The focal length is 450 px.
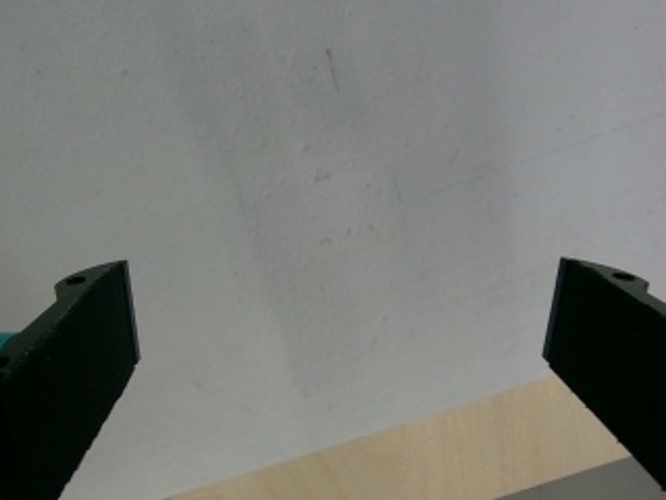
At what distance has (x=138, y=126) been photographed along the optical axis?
15.6cm

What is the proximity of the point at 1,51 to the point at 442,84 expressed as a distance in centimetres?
15.3

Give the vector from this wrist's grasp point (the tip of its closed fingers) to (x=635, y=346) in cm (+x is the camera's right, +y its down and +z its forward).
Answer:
(5.3, 1.0, -3.0)

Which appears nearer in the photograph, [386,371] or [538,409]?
[386,371]

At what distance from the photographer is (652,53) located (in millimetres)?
183

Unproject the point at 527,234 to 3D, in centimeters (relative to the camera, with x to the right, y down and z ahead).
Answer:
(8.4, -0.7, 20.6)

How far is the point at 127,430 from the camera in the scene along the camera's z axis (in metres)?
0.209

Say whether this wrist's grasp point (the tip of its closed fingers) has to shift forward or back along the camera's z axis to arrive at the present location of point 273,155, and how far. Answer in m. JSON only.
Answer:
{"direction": "forward", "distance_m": 0.057}

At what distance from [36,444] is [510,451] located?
11.64 inches

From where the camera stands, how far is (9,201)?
0.515ft

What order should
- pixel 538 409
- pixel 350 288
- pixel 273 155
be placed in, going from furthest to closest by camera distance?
1. pixel 538 409
2. pixel 350 288
3. pixel 273 155

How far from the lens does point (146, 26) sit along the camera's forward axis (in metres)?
0.144

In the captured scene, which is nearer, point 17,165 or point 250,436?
point 17,165

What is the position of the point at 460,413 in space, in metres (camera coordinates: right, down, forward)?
(0.074, 0.095, 0.271)

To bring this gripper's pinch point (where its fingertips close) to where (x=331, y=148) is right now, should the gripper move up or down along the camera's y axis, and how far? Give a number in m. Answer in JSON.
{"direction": "up", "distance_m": 0.045}

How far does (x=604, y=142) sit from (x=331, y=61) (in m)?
0.118

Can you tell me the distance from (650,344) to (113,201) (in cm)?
16.4

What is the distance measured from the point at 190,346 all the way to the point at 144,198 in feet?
0.230

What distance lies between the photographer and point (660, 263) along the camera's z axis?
0.741 ft

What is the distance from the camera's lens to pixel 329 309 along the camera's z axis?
20.2 cm

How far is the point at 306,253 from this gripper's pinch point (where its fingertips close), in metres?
0.077

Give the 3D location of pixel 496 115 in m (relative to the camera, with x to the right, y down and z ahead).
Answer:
(0.062, -0.052, 0.181)

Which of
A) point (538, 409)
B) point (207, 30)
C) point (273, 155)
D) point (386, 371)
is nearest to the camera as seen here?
point (207, 30)

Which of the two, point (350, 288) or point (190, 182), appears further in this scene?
point (350, 288)

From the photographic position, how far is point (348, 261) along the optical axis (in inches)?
7.65

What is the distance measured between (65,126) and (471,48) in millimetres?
148

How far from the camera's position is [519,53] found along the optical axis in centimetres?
17.2
